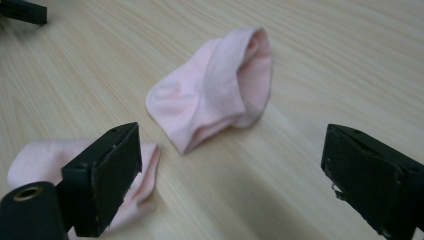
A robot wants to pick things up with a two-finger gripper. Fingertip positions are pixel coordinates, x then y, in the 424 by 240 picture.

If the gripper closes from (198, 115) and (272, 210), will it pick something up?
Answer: No

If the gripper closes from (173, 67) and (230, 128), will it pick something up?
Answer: No

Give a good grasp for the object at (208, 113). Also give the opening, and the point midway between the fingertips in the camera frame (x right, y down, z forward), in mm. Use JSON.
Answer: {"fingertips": [[179, 54], [270, 69]], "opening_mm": 83, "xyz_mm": [9, -50, 186]}

